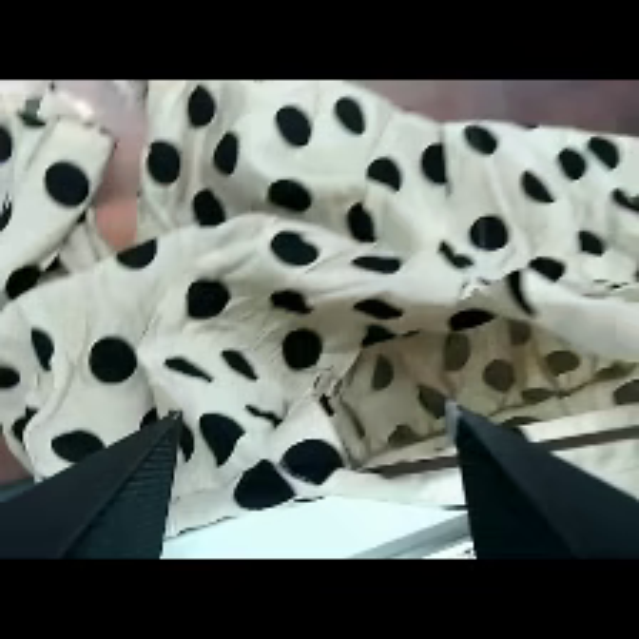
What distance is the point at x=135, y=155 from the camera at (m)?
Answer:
approximately 0.434 metres
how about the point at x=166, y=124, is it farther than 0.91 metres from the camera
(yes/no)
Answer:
no
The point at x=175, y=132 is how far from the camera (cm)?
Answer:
approximately 41.7 centimetres
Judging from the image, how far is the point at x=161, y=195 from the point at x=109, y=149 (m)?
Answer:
approximately 0.046 metres
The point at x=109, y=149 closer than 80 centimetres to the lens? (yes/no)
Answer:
yes
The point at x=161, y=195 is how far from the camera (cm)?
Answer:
approximately 41.8 centimetres
